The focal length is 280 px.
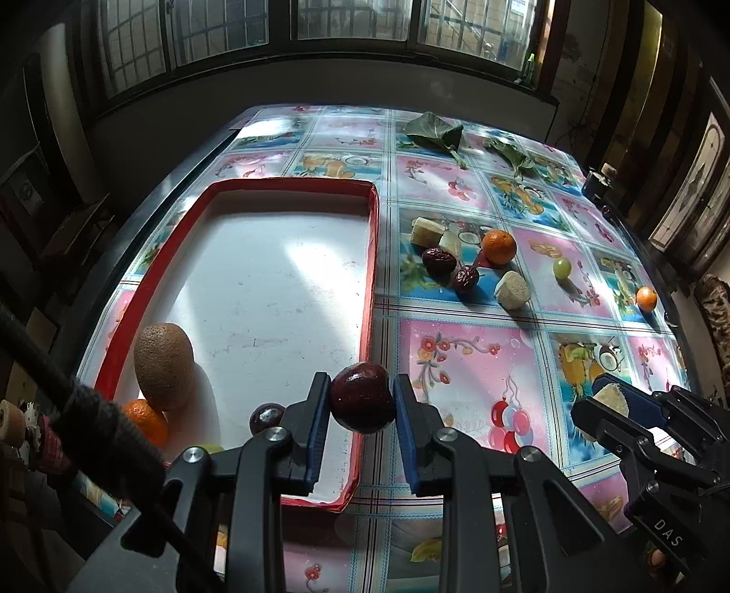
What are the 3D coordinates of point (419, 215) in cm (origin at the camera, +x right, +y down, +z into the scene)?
(6.5, -10.4, 29.9)

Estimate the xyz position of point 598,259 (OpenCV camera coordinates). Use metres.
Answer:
(0.340, -0.070, 0.293)

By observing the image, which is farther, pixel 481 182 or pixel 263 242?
pixel 481 182

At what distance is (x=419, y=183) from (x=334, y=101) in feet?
3.44

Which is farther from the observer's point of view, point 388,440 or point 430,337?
point 430,337

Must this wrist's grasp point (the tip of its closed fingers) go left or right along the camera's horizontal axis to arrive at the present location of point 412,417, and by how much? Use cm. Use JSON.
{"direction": "right", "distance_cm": 1.7}

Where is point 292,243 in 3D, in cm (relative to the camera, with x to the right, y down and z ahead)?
(-6.7, -6.3, 26.1)

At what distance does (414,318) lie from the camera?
22.4 cm

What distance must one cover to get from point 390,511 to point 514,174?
506 mm

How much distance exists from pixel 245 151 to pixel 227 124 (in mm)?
208

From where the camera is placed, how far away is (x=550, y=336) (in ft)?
0.72

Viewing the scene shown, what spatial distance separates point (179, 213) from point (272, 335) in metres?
0.24

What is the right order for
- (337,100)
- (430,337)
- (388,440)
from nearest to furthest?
(388,440) → (430,337) → (337,100)

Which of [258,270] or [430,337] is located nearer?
[430,337]

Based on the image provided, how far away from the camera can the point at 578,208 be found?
0.37 m

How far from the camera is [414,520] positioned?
0.14 meters

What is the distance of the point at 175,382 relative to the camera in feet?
0.49

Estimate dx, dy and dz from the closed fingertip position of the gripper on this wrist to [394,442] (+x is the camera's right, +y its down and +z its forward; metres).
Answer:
(0.021, 0.052, 0.038)

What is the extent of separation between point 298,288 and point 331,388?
0.13 meters

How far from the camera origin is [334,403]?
11.0cm

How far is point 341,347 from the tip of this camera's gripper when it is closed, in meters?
0.07

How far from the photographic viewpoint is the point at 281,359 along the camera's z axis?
0.19m

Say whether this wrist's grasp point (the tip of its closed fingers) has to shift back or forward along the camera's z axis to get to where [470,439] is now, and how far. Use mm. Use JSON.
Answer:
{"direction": "back", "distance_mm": 55}

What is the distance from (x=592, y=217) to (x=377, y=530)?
1.833 ft

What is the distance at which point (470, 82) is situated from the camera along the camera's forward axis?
2.956ft

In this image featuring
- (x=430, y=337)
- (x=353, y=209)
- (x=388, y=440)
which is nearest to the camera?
(x=388, y=440)

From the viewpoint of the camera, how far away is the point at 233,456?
2.80 inches
